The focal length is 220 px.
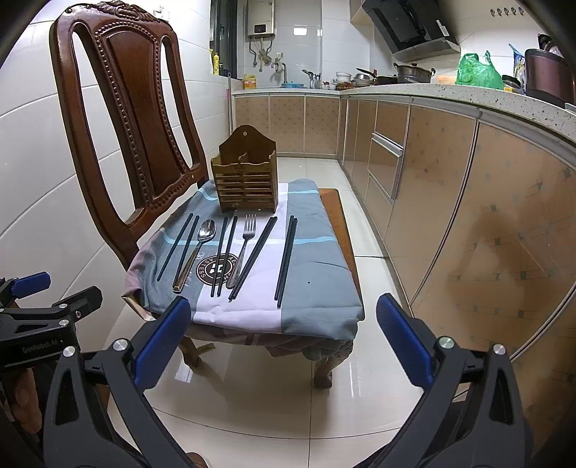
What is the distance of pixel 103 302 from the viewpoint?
0.62 m

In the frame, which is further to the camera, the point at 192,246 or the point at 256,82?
the point at 256,82

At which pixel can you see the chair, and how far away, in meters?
(126, 118), 0.302 meters

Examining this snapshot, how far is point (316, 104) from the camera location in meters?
2.05

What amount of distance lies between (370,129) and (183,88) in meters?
1.07

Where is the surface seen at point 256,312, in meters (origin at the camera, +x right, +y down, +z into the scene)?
(-0.040, 0.109, 0.293)

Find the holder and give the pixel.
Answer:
(244, 180)

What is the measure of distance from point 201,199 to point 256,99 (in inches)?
78.48

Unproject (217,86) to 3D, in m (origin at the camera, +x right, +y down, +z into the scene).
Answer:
(-0.593, -1.280, 1.564)

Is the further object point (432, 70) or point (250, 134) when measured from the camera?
point (432, 70)

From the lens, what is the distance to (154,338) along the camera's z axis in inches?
2.77

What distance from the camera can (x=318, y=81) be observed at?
6.741ft

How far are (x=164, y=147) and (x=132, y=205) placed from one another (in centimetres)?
56.1

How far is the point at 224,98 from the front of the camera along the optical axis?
5.742ft

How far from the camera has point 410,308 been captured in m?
0.69

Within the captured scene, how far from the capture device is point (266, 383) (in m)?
0.56

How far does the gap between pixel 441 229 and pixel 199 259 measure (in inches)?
25.52

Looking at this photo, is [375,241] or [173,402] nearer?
[173,402]

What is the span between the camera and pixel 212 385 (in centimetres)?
53.5
